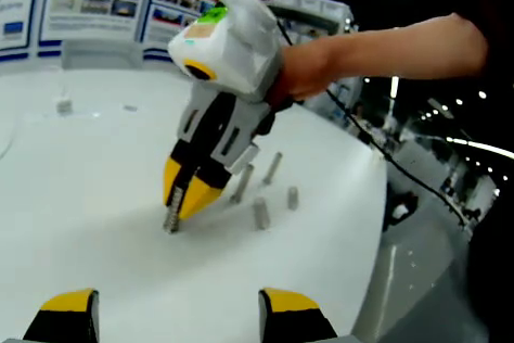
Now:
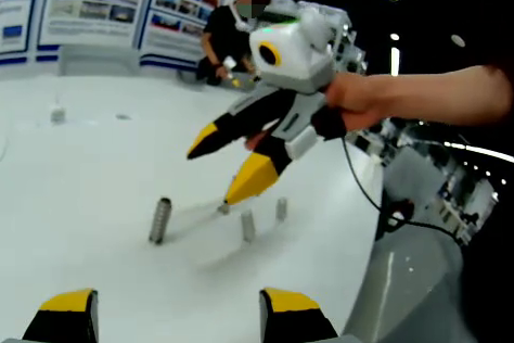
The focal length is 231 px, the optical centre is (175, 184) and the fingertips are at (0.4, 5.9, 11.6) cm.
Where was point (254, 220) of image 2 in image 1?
[267, 209]
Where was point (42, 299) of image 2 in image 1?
[44, 298]
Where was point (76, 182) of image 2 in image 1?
[83, 173]
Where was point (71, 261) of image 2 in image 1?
[75, 254]
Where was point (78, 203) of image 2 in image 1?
[84, 194]
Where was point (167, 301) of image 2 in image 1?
[176, 293]
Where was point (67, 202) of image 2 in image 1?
[74, 193]
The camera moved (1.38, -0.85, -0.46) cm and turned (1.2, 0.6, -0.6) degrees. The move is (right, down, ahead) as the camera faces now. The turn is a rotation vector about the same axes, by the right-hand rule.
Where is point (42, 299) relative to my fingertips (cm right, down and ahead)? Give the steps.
In image 1: (44, 298)
Lens distortion: too large to triangulate
Estimated depth ~ 16.0 cm
Right of the camera ~ -11.6 cm
Down from the camera ~ 10.1 cm
Offset = (right, down, depth) - fingertips = (-11.6, 10.1, 16.0) - (0.4, 5.9, 11.6) = (-12.0, 4.2, 4.4) cm
Between the fingers? no
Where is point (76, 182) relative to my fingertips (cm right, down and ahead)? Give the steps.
In image 1: (83, 173)
Lens distortion: small
Without the rotation = (83, 173) rotated by (-1.2, -0.6, 0.6) degrees = (80, 177)
Shift in y = 177 - 182 = -5 px, too small to triangulate
Estimated depth ~ 30.1 cm
Right of the camera ~ -13.8 cm
Down from the camera ~ -0.2 cm
Offset = (right, down, depth) - fingertips = (-13.8, -0.2, 30.1) - (0.4, 5.9, 11.6) = (-14.2, -6.1, 18.5) cm
Between the fingers? no
